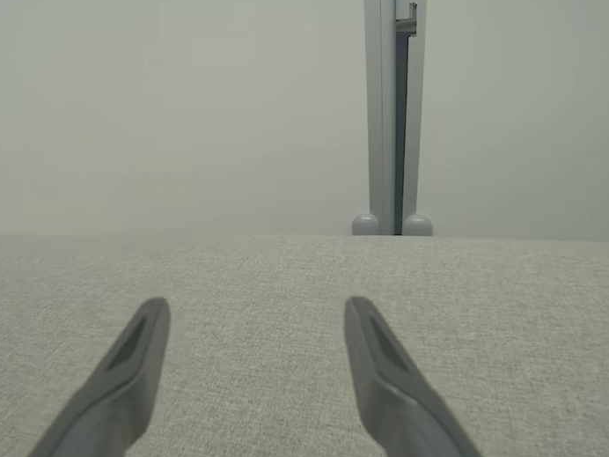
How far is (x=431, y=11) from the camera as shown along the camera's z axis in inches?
20.78

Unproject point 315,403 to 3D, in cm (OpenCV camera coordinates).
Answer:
(0.5, 7.1, 17.1)

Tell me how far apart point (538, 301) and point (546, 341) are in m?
0.036

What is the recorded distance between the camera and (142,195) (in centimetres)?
73.2

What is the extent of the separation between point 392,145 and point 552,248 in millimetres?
340

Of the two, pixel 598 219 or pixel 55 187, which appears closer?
pixel 598 219

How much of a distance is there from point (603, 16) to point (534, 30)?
0.062 metres

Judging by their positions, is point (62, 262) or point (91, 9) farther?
point (91, 9)

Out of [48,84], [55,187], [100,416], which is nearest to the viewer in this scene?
[100,416]

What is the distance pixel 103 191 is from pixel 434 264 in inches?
25.55

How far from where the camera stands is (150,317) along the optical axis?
9.1cm

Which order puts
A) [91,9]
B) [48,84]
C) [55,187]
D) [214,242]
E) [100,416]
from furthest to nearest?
[55,187], [48,84], [91,9], [214,242], [100,416]

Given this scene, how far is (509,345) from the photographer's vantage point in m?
0.197

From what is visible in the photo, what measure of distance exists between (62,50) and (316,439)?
27.91 inches

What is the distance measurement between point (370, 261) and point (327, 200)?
14.75 inches

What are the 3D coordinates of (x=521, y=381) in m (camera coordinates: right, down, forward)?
(0.085, 0.060, 0.176)

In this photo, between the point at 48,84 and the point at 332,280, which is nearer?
the point at 332,280

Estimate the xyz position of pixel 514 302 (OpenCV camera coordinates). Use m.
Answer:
(0.104, 0.038, 0.229)

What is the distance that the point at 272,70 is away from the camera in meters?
0.593

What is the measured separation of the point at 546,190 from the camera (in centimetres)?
57.9

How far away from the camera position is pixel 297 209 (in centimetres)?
67.5

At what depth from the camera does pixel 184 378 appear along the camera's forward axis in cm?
18.9

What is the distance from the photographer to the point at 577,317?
215 mm
